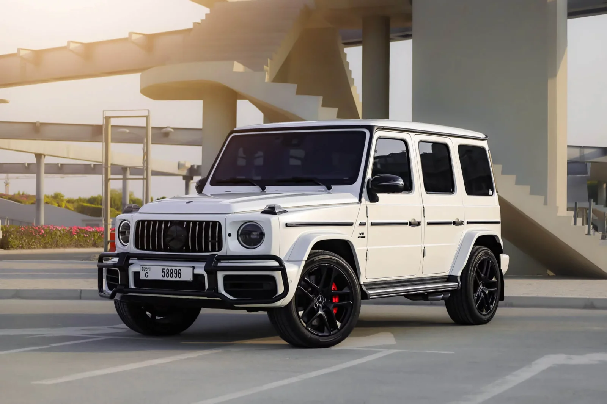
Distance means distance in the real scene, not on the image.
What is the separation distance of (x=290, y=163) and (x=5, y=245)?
3352cm

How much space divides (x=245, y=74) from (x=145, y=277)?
51.0 feet

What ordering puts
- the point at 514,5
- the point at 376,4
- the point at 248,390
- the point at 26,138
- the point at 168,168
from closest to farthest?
the point at 248,390 → the point at 514,5 → the point at 376,4 → the point at 26,138 → the point at 168,168

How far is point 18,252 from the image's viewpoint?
37.8m

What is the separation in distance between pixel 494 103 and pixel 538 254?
3712mm

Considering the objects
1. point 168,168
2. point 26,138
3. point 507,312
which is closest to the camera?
point 507,312

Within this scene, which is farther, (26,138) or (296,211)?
(26,138)

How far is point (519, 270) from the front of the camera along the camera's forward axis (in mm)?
21828

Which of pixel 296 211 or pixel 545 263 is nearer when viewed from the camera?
pixel 296 211

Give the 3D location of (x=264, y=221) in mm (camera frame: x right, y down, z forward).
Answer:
(-337, 166, 7812)

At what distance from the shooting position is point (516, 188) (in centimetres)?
1850

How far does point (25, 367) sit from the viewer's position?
727 cm

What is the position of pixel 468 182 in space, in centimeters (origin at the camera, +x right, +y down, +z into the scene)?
(195, -24, 1066)

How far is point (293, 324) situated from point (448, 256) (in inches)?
109

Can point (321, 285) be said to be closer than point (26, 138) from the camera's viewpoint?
Yes

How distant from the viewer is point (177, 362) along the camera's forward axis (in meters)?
7.53

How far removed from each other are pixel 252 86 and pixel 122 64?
12860 mm

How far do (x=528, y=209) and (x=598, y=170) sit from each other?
5015 centimetres

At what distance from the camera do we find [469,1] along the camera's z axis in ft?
71.2

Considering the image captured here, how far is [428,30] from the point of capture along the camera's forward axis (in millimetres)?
22234

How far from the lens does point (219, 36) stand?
27.5m

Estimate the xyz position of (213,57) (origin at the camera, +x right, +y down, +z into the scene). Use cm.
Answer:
(-272, -436, 2723)

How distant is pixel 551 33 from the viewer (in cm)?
2069
